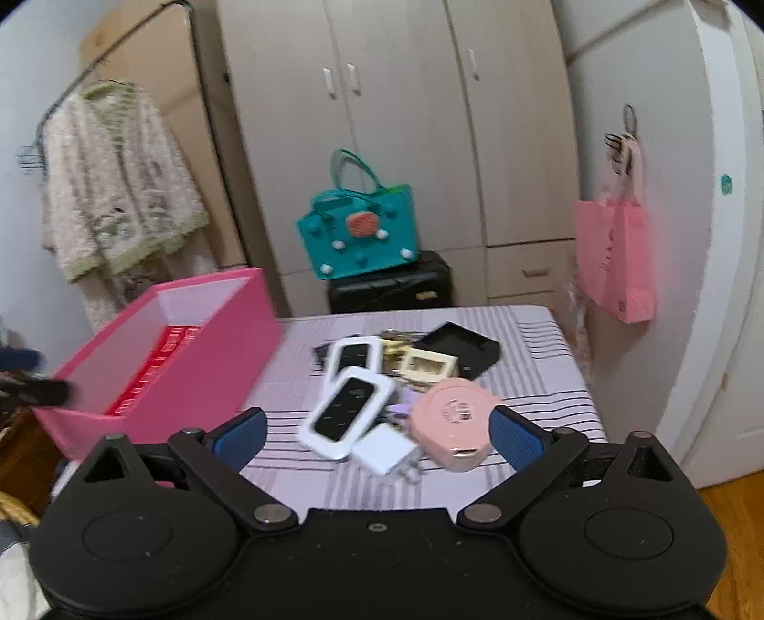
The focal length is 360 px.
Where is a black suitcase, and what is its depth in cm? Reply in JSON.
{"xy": [392, 284], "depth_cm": 96.8}
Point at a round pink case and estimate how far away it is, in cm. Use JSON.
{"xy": [451, 420], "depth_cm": 27.6}
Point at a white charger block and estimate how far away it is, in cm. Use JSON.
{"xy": [385, 449], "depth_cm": 27.7}
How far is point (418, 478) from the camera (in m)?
0.27
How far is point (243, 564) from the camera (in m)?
0.04
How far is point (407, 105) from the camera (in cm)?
91.0
